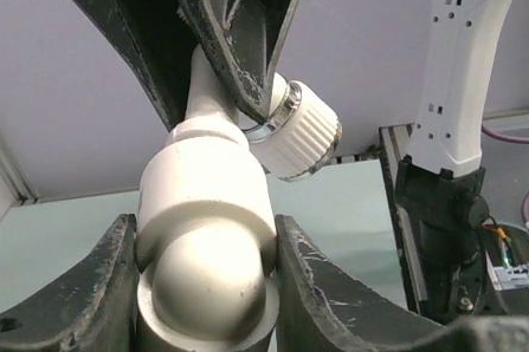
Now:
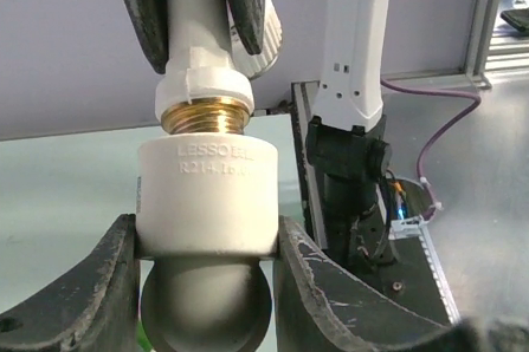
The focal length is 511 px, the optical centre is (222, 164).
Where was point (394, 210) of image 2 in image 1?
[499, 258]
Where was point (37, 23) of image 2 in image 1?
[132, 84]
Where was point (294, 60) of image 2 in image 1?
[380, 105]
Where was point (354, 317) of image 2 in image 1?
on the gripper
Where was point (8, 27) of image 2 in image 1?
[107, 89]
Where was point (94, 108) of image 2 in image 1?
hidden
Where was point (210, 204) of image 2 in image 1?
moved
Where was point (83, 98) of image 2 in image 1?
hidden
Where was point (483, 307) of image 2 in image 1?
out of view
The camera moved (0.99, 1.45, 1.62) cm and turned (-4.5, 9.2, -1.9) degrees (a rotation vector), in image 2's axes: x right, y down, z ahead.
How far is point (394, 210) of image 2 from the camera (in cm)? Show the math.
Match in image 1: (499, 258)
Lens distortion: small
With the camera's turn undone = (499, 258) rotated by (4.5, -9.2, 1.9) degrees = (396, 219)
Parallax in y = 219 - 210 = 9 px, too small to triangulate
Estimated depth ≈ 62.8 cm
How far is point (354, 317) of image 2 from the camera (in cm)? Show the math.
Match in image 1: it moves with the camera, so can't triangulate
Estimated depth ≈ 7.7 cm
